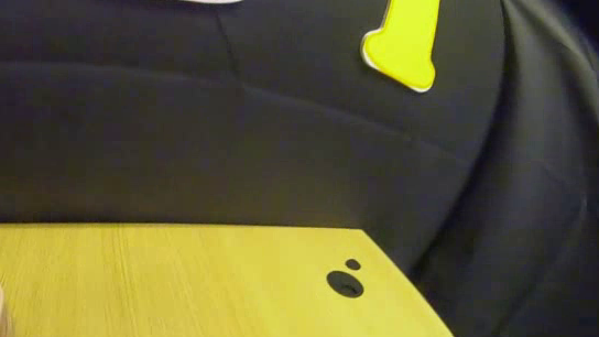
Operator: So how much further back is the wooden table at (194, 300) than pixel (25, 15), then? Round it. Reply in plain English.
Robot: Just about 12 centimeters.
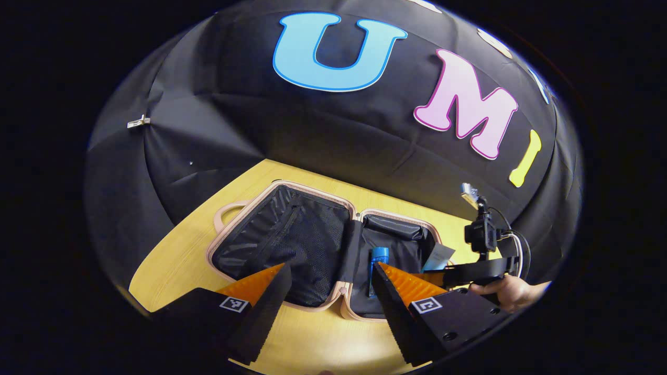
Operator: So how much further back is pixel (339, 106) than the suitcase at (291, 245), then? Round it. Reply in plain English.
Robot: Just about 10 centimeters.
